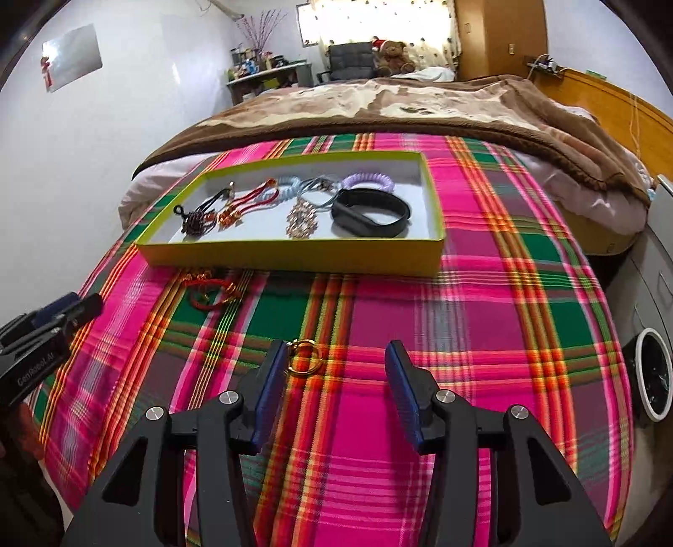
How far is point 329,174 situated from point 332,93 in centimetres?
115.6

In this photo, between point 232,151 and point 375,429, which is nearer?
point 375,429

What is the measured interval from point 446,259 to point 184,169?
0.676 metres

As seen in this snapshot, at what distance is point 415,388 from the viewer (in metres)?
0.081

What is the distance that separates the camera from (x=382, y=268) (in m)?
0.169

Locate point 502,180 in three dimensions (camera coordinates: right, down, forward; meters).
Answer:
(0.201, -0.122, 0.244)

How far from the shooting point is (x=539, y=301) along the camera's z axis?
5.55 inches

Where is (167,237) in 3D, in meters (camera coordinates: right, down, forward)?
(-0.191, -0.052, 0.249)

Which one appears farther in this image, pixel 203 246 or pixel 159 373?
pixel 203 246

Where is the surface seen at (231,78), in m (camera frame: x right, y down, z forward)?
(-0.990, -1.970, 1.773)

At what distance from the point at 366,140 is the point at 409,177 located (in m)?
0.151

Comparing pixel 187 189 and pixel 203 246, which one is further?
pixel 187 189

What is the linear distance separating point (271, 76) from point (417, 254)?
2.712 meters

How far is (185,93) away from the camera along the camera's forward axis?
4.423ft

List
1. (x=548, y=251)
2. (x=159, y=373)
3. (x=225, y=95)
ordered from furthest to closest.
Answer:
(x=225, y=95), (x=548, y=251), (x=159, y=373)

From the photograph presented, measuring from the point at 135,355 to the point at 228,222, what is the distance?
157mm

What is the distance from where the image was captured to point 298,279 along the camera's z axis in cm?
18.6

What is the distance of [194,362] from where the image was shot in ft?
0.493

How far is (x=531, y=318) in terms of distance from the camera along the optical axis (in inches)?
5.33

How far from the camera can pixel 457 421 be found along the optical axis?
0.063 metres

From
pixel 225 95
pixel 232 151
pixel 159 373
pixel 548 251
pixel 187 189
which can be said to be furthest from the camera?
pixel 225 95

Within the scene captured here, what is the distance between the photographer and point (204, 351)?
15.5cm

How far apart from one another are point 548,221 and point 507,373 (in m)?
0.179
